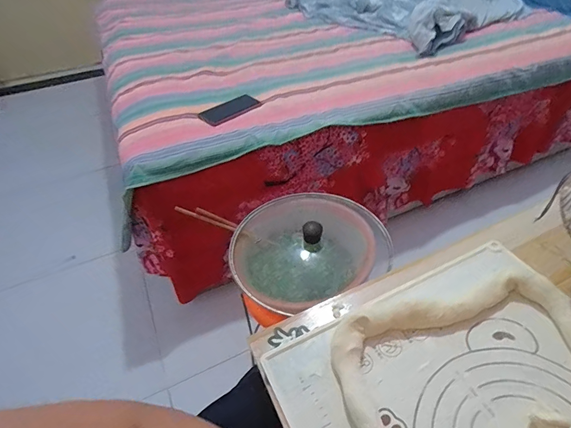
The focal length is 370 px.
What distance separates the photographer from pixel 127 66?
1.357 m

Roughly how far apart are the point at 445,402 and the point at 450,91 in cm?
98.2

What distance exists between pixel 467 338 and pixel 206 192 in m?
0.728

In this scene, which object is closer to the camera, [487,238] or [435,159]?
[487,238]

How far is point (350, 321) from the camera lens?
444mm

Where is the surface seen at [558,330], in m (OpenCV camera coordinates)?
(0.342, 0.146, 0.418)

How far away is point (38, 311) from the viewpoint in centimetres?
135.9

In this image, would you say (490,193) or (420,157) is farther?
(490,193)

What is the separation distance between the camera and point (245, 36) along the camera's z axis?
146.6 cm

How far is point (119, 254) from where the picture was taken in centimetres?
137.4

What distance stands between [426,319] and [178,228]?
2.460 ft

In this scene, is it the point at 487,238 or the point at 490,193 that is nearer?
the point at 487,238

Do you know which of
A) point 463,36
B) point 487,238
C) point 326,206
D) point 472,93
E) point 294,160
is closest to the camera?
point 487,238

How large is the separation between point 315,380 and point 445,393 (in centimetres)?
14.9

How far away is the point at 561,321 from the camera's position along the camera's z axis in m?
0.416

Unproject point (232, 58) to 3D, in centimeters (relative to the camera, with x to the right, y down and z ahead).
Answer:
(-17.8, -54.6, 135.7)

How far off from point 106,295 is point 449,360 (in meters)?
1.287

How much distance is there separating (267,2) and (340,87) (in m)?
0.938

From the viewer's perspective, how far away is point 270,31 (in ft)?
4.987

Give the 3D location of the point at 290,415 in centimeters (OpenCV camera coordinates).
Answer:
(0.6, 22.4, 39.9)

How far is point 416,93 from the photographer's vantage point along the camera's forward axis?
42.83 inches

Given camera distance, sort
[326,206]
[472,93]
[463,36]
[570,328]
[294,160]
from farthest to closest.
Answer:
[463,36], [472,93], [294,160], [326,206], [570,328]

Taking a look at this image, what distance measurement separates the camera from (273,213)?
838 millimetres
